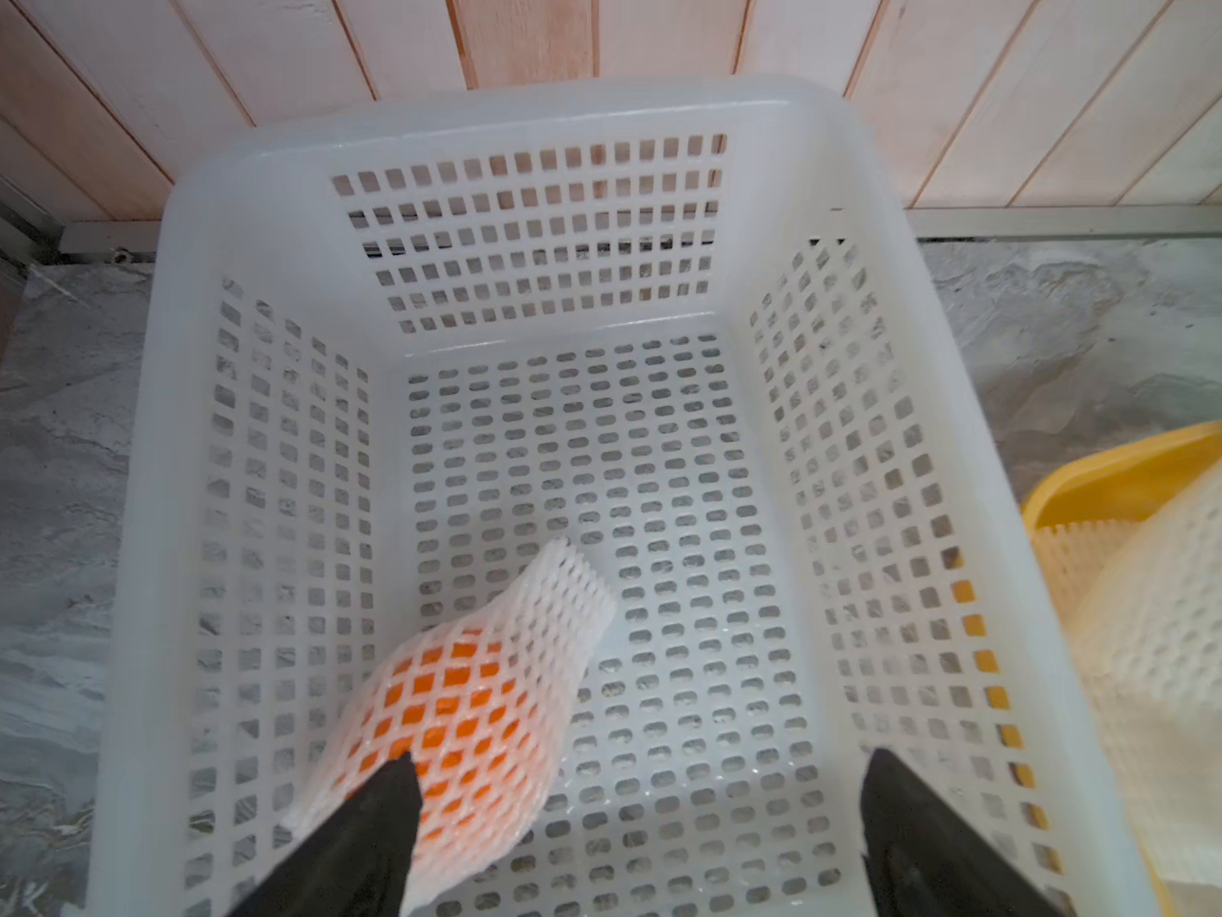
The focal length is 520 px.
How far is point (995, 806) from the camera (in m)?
0.168
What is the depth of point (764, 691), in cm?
24.1
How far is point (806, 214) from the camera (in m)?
0.217
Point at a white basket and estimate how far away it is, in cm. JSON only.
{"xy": [524, 316], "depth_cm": 27.5}
